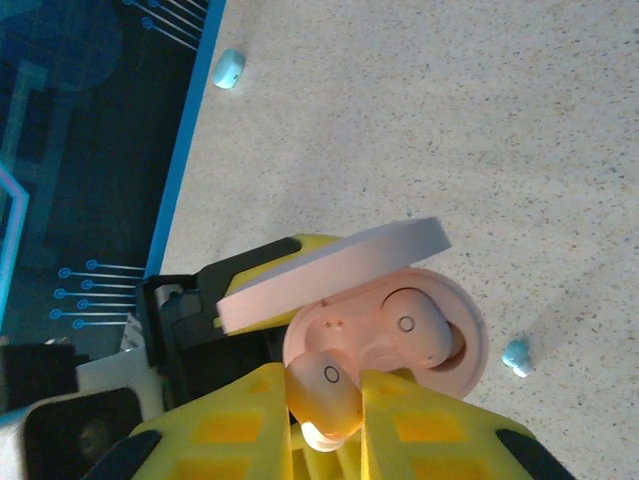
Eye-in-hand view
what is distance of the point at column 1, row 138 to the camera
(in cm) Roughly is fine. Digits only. 56
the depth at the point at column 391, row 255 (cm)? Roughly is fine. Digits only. 8
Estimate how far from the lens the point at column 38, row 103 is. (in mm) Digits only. 584
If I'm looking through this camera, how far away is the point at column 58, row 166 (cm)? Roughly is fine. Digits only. 62
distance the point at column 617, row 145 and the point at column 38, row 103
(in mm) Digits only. 726
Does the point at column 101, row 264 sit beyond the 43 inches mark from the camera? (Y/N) N.
